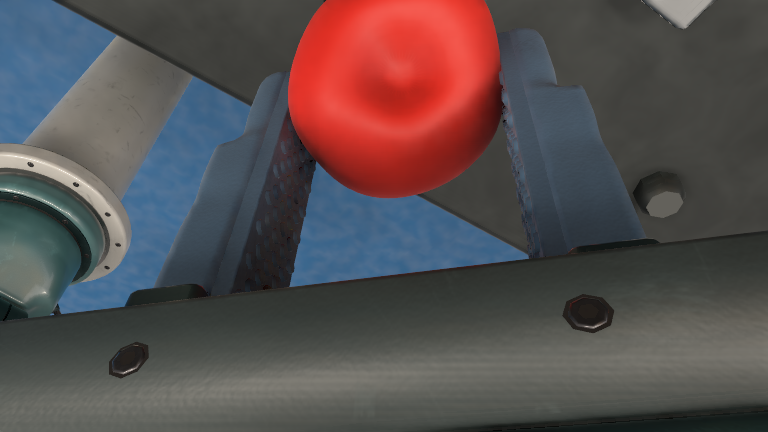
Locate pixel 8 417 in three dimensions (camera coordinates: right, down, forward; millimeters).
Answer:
(-41, 22, 65)

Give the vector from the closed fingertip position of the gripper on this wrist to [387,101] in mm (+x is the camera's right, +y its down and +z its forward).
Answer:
(-4, 9, -28)

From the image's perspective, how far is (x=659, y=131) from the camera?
51.5 cm

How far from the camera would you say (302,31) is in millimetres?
468

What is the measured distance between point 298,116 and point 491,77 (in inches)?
1.60

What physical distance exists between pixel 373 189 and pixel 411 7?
0.129ft

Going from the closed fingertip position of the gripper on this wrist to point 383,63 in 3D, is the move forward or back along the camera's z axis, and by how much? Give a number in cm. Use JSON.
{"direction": "back", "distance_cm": 2.6}

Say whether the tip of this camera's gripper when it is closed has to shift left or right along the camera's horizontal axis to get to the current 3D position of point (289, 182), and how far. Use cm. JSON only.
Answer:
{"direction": "left", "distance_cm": 2.4}

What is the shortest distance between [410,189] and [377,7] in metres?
0.039

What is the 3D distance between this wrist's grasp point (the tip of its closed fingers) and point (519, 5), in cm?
33.8

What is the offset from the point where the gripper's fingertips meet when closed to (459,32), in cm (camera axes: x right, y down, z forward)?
(1.0, -0.4, -3.1)

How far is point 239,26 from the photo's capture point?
18.40 inches

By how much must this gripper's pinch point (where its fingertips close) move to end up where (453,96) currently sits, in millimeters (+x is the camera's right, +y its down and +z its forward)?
(9, 8, -30)

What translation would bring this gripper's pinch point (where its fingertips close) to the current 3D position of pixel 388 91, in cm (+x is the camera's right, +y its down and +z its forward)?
(-0.4, 0.7, -2.7)

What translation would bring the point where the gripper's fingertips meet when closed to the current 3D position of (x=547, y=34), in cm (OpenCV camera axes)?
(12.2, -10.8, 31.2)

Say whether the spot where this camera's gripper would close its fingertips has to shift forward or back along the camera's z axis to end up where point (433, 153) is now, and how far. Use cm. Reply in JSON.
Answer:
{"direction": "back", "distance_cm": 2.6}

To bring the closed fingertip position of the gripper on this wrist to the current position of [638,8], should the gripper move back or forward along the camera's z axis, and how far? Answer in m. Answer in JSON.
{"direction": "forward", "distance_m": 0.296}

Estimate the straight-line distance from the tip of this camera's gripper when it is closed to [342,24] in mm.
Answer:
34

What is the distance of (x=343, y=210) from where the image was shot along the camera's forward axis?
1793mm

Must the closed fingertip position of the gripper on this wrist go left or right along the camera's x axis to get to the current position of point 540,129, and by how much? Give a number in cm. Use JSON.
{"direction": "right", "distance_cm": 2.3}
